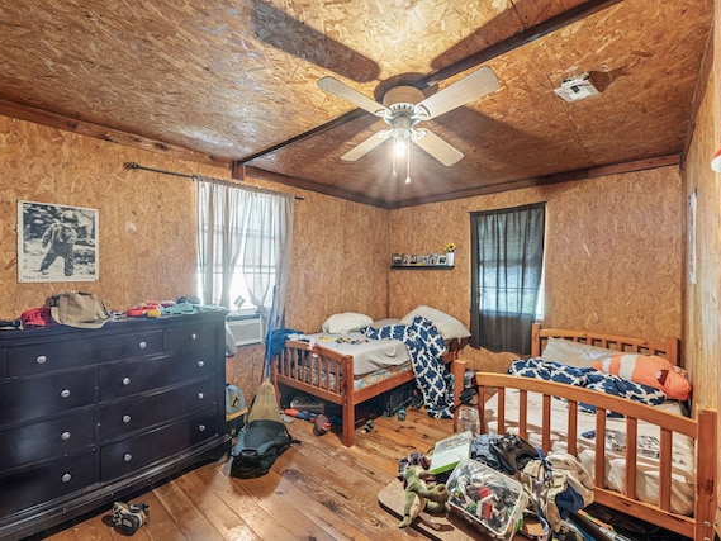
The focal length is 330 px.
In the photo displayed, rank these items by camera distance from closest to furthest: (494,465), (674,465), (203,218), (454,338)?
(494,465) < (674,465) < (203,218) < (454,338)

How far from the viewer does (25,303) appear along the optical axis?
6.60 feet

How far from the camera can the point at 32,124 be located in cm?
202

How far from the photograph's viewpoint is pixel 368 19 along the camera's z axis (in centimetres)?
133

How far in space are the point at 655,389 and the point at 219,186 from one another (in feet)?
12.1

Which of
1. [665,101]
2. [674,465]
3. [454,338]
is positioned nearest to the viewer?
[674,465]

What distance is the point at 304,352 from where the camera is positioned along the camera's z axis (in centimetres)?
306

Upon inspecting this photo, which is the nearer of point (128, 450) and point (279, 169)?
point (128, 450)

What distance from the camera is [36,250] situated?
6.72ft

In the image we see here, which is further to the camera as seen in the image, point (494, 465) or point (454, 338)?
point (454, 338)

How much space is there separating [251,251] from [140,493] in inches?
77.8

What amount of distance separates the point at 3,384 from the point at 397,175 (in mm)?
3272

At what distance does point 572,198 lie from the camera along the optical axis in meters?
3.44

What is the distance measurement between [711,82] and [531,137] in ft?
3.50

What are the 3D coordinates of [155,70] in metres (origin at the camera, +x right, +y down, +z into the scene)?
(-1.03, -1.00, 1.62)

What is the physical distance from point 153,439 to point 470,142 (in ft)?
10.0

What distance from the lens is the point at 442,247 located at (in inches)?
169

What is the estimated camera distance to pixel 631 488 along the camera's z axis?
1658mm

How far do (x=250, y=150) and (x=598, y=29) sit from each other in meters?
2.34

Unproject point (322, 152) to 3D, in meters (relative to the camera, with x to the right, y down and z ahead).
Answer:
(-0.33, -1.01, 2.83)

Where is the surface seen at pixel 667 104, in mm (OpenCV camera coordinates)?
(1811, -986, 2073)

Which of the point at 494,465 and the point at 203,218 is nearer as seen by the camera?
the point at 494,465

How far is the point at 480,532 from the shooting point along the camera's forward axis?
4.02 ft
